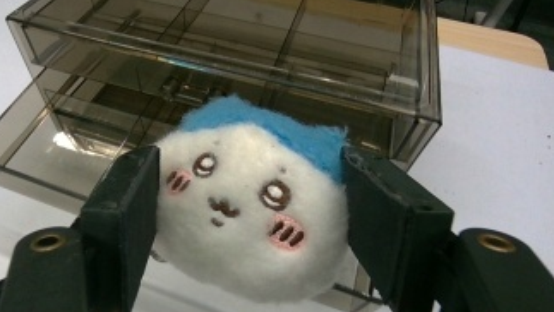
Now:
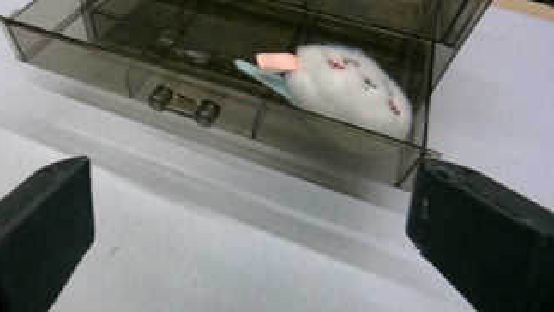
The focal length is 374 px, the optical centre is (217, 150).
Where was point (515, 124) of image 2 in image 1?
[484, 197]
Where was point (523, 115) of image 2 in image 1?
[493, 186]
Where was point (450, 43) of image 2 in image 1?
[403, 159]
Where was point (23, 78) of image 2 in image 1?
out of view
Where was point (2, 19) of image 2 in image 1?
out of view
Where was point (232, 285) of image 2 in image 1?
out of view
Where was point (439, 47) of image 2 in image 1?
[394, 161]
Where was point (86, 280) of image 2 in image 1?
out of view
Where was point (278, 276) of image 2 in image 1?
out of view
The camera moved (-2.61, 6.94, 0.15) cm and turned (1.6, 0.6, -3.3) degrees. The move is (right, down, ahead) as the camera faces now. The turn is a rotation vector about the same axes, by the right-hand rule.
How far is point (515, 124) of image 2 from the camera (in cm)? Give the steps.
Match in image 1: (484, 197)
Lens distortion: small
With the camera's turn undone = (484, 197) rotated by (-1.6, -0.6, 3.3) degrees = (476, 222)
Shift in y = 222 - 124 = 98 px
Pixels from centre = 222 - 150 = 72 px
Depth = (focal length * move down - pixels from centre * move ahead) / shift = (374 * 6.94 - 72 * 0.15) / 98 = (2595.56 - 10.8) / 98 = 2584.76 / 98 = 26.4 cm
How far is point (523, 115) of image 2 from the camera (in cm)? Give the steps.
Match in image 1: (493, 186)
Lens distortion: small
With the camera's turn undone = (493, 186) rotated by (-1.6, -0.6, 3.3) degrees = (485, 212)
Shift in y = 212 - 115 = 97 px
Pixels from centre = 212 - 150 = 62 px
Depth = (focal length * move down - pixels from centre * move ahead) / shift = (374 * 6.94 - 62 * 0.15) / 97 = (2595.56 - 9.3) / 97 = 2586.26 / 97 = 26.7 cm
